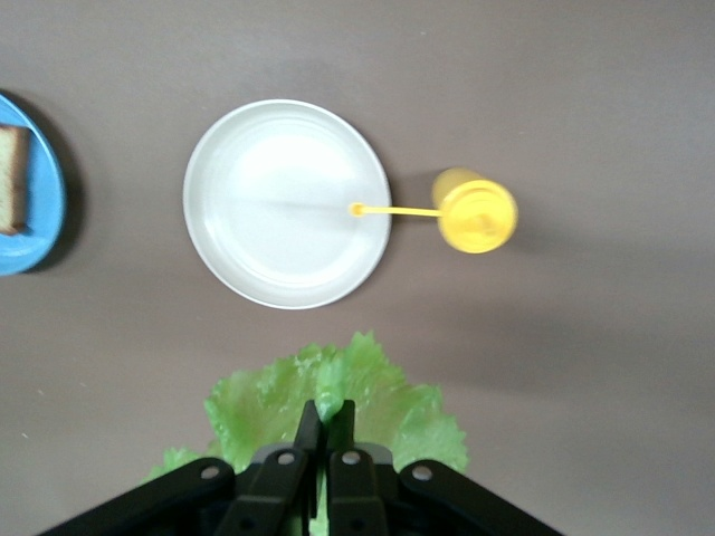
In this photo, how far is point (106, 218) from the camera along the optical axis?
0.462 metres

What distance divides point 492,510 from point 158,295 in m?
0.461

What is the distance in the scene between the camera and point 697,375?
0.427m

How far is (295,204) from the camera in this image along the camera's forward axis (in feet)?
1.399

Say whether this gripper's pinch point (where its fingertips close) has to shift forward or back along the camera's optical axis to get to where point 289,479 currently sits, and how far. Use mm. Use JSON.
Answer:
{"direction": "back", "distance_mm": 56}

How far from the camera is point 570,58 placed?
0.366 metres

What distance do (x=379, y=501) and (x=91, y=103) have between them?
48.5 cm

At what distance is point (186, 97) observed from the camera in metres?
0.416

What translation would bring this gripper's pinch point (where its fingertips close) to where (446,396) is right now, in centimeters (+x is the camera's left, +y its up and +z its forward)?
(-10.4, -7.9, 30.5)

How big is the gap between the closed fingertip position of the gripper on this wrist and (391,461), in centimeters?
4.6

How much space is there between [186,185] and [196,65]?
11.4 centimetres

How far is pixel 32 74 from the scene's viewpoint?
1.405 ft

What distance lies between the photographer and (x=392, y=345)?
461mm

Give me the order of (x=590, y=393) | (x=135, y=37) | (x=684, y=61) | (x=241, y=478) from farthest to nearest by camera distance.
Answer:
(x=590, y=393) → (x=135, y=37) → (x=684, y=61) → (x=241, y=478)

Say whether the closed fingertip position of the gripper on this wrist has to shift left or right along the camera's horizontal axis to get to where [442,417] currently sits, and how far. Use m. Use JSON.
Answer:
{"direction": "right", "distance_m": 0.040}

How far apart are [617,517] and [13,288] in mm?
741

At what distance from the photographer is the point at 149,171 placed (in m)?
0.441

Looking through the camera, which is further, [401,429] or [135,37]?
[135,37]

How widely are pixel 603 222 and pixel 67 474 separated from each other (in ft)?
2.333

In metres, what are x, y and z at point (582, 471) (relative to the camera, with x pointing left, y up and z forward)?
(-0.245, -0.223, 0.473)

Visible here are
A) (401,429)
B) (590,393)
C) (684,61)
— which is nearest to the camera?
(401,429)

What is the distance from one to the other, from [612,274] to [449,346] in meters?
0.172

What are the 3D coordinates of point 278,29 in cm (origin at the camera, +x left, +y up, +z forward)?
(7.4, 21.8, 39.0)

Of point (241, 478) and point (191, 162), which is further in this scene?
point (191, 162)

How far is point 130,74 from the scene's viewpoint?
41.7 centimetres

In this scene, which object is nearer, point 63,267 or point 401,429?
point 401,429

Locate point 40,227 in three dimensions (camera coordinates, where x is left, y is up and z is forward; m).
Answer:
(0.345, 0.046, 0.462)
